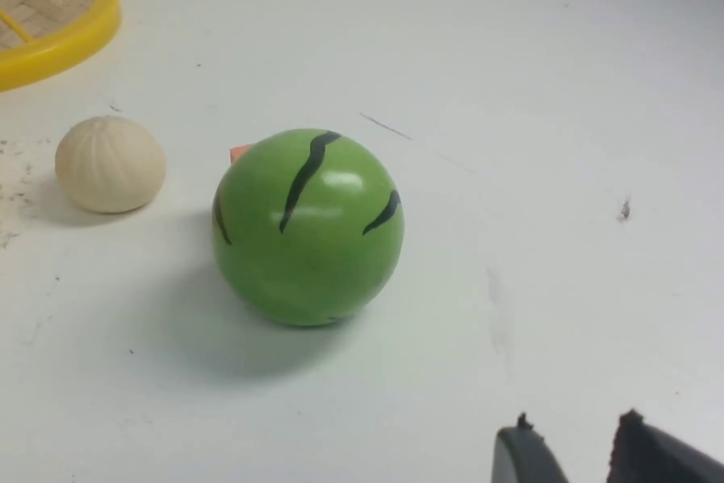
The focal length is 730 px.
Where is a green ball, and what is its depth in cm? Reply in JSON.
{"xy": [308, 212], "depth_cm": 25.6}
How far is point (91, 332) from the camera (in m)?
0.307
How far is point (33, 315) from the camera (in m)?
0.316
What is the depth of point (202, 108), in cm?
44.3
